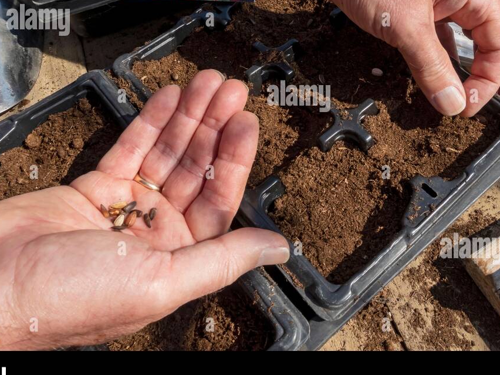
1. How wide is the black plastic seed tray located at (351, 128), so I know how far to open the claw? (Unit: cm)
16.1 centimeters.
